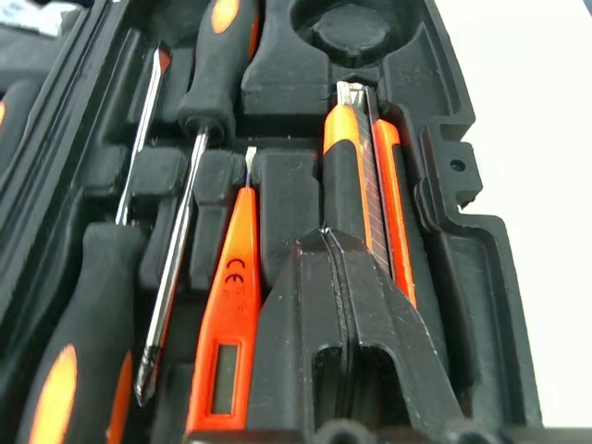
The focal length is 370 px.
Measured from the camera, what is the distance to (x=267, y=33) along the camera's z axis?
156 millimetres

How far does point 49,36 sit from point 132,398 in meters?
0.158

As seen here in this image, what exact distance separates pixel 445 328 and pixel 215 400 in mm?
67

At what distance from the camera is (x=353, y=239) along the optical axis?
0.090 metres

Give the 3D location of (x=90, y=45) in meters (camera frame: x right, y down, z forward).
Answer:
(-0.086, -0.075, 0.151)

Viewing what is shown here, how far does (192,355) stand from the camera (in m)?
0.106

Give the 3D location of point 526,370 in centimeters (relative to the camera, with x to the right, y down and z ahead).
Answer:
(5.7, 3.6, 8.9)

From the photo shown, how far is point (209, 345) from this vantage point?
0.099 m

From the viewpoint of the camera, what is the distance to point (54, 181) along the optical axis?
4.64 inches

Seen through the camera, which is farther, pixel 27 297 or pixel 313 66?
pixel 313 66

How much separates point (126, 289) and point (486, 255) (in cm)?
10.7

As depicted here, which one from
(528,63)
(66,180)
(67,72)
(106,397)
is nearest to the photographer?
(106,397)

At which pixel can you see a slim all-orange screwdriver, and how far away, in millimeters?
(232, 306), 104 millimeters

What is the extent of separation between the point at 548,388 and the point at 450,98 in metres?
0.103

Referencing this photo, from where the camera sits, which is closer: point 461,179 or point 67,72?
point 461,179

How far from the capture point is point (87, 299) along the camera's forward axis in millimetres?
104

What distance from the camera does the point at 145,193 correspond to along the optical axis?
0.397ft

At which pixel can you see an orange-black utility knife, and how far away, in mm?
[363, 177], 122 mm

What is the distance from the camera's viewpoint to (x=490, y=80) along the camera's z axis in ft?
0.567
